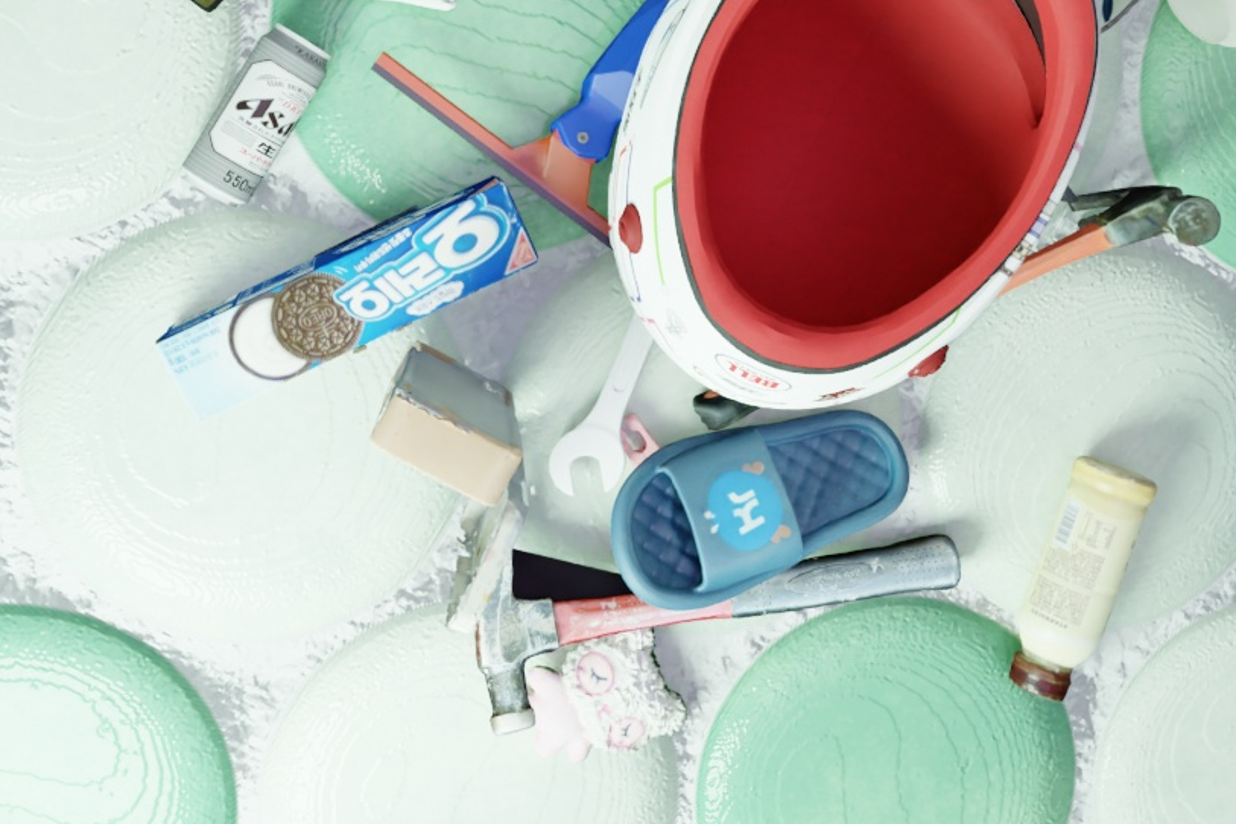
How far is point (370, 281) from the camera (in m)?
0.815
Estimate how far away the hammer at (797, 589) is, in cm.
90.2
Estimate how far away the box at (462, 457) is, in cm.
78.6
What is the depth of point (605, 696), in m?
0.889
